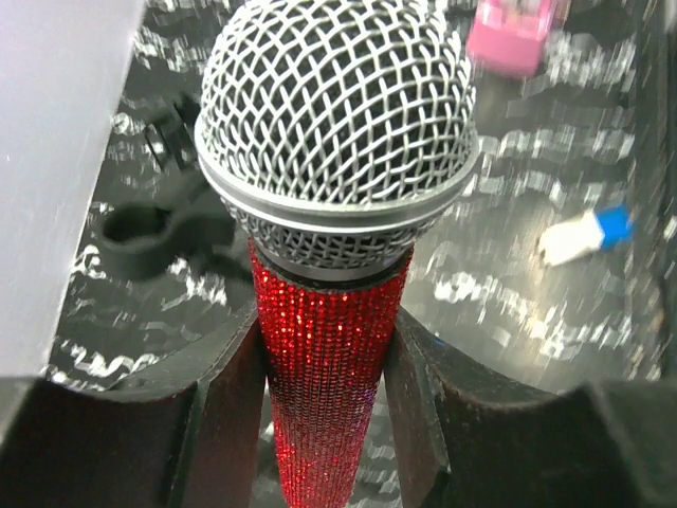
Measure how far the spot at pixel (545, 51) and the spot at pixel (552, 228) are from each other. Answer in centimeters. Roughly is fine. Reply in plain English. The vector from the spot at pixel (545, 51) to the spot at pixel (552, 228) has a length of 23 centimeters.
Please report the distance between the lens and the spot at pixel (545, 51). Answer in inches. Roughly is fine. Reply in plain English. The camera is separated from the spot at pixel (545, 51) by 20 inches.
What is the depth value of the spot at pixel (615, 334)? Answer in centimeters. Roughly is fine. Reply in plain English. The range from the camera to the spot at pixel (615, 334) is 43 centimeters.
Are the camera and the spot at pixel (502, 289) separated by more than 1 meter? no
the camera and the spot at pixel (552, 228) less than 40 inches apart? yes
